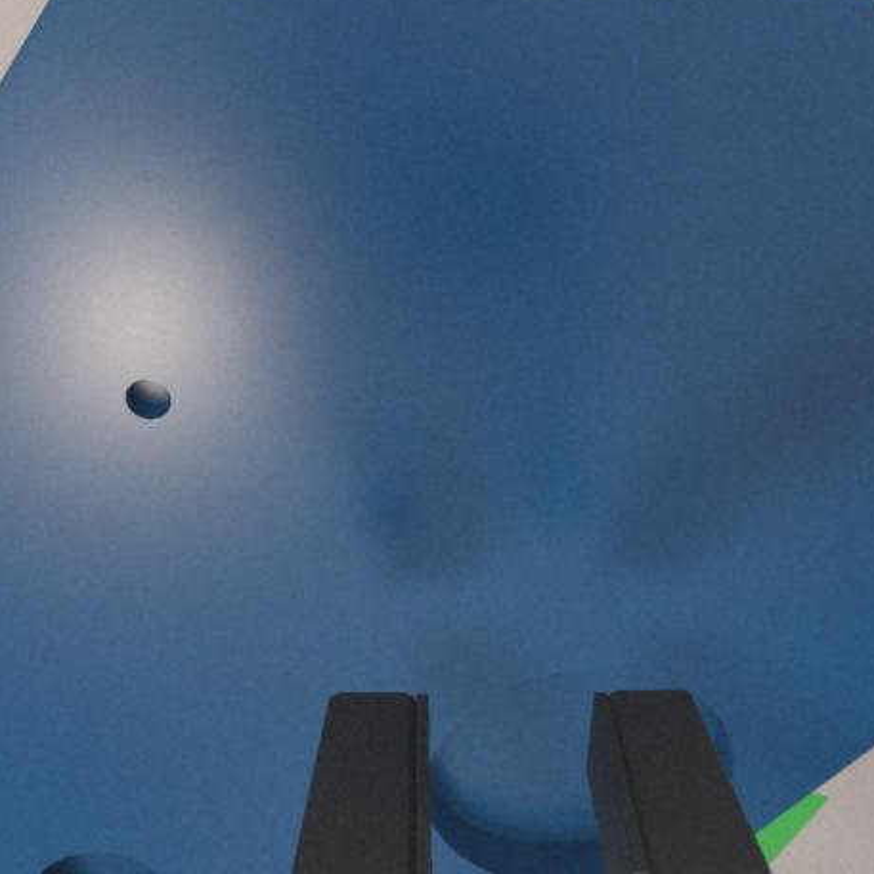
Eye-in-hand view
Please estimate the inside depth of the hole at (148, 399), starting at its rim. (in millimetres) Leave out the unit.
4
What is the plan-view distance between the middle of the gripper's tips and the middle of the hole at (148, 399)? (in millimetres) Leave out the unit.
50
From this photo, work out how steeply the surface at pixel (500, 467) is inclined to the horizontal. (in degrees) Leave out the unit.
0
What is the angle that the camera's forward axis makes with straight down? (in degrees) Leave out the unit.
30
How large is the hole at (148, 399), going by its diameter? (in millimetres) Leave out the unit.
5
